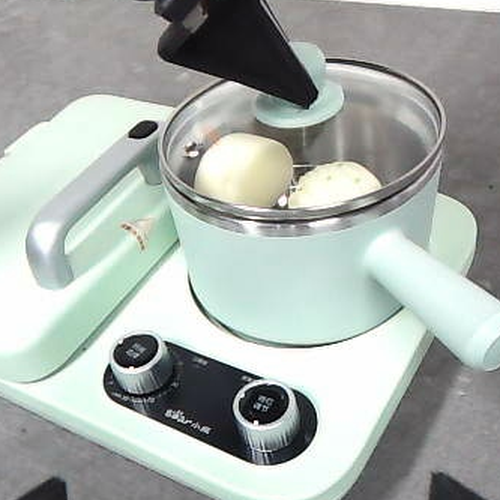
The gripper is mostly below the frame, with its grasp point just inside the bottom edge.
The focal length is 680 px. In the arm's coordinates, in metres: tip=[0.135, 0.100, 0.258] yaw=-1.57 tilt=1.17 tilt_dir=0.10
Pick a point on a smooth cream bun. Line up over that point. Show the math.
Smooth cream bun: pixel (242, 168)
Going straight down, the gripper lands: below the picture
Offset right in the picture ≈ -0.025 m
Offset up in the picture ≈ 0.290 m
Picture right, in the arm's axes = (cos(yaw), sin(yaw)) = (cos(-1.57), sin(-1.57)) = (0.001, -1.000)
Picture up, in the arm's axes = (-sin(yaw), cos(yaw)) = (1.000, 0.001)
Move = offset right × picture right + offset up × picture up = -0.025 × (0.001, -1.000) + 0.290 × (1.000, 0.001) = (0.290, 0.025) m
Goal = tip + move = (0.135, 0.100) + (0.290, 0.025) = (0.425, 0.125) m
Distance to move = √(0.290² + 0.025²) = 0.291 m
Lined up before the move (within 0.02 m)? 0.291 ≥ 0.02, so no
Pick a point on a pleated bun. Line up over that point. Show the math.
Pleated bun: pixel (334, 185)
Going straight down, the gripper lands: below the picture
Offset right in the picture ≈ 0.027 m
Offset up in the picture ≈ 0.269 m
Picture right, in the arm's axes = (cos(yaw), sin(yaw)) = (cos(-1.57), sin(-1.57)) = (0.001, -1.000)
Picture up, in the arm's axes = (-sin(yaw), cos(yaw)) = (1.000, 0.001)
Move = offset right × picture right + offset up × picture up = 0.027 × (0.001, -1.000) + 0.269 × (1.000, 0.001) = (0.269, -0.027) m
Goal = tip + move = (0.135, 0.100) + (0.269, -0.027) = (0.404, 0.073) m
Distance to move = √(0.269² + (-0.027)²) = 0.270 m
Lined up before the move (within 0.02 m)? 0.270 ≥ 0.02, so no
